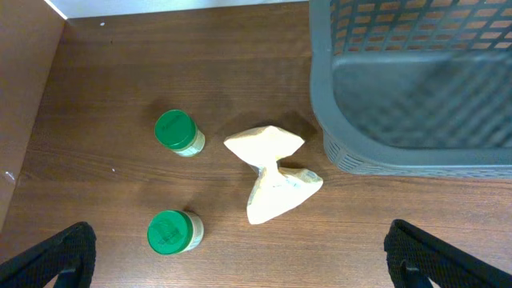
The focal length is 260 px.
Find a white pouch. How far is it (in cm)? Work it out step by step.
Position in the image: (272, 180)
Edge pixels: (262, 126), (288, 209)
Apparent size = sqrt((288 - 262)**2 + (209 - 126)**2) = 87 px
True size ~ 14.6 cm
Distance = focal length * true size / apparent size = 260 * 14.6 / 87 = 43.6 cm
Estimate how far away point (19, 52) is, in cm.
55.4
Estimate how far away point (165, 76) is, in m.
0.580
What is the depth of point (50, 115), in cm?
58.8
